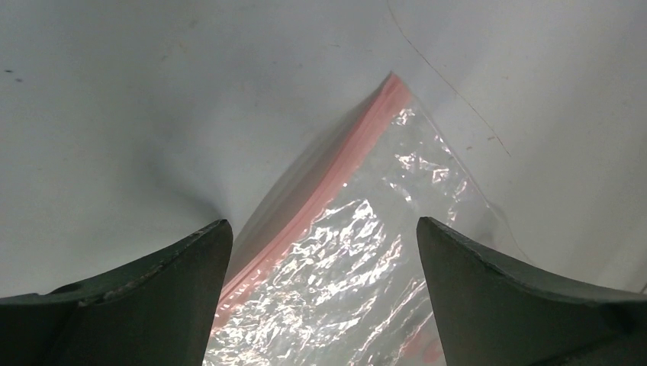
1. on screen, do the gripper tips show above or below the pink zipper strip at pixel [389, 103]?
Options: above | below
below
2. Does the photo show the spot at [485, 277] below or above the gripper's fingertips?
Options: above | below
below
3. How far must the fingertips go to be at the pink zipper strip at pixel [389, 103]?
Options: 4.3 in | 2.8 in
2.8 in
